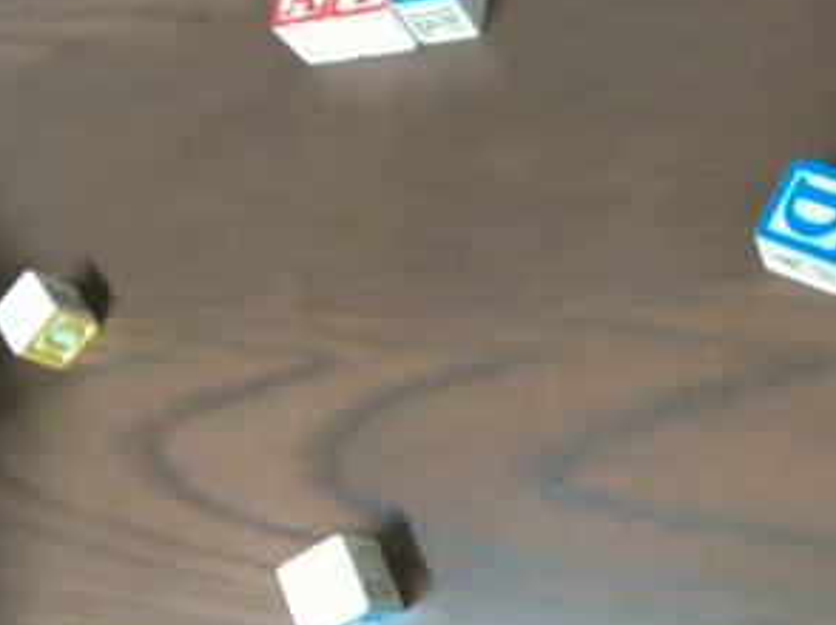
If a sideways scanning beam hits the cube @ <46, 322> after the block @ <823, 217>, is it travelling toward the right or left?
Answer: left
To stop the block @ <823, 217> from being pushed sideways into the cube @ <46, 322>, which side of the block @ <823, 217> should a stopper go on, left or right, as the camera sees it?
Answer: left
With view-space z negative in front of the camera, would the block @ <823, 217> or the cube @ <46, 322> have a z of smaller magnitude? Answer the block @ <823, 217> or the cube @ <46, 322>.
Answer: the block
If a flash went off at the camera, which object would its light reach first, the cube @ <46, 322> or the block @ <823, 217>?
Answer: the block
